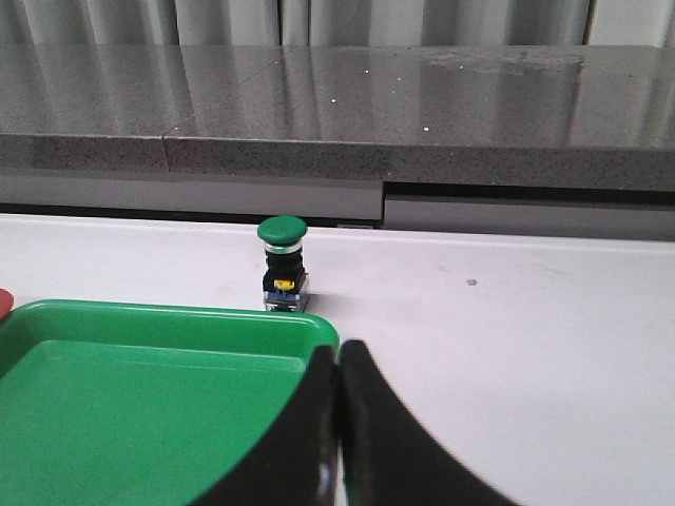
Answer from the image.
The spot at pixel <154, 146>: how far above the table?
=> 8.9 cm
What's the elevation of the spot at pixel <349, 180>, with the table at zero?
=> 5.9 cm
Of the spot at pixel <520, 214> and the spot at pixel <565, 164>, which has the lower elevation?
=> the spot at pixel <520, 214>
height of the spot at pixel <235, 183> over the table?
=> 4.6 cm
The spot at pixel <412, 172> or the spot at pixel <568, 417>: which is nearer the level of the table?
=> the spot at pixel <568, 417>
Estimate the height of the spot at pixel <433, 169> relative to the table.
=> 7.3 cm
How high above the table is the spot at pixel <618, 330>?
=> 0.0 cm
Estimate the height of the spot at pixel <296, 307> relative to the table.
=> 1.6 cm
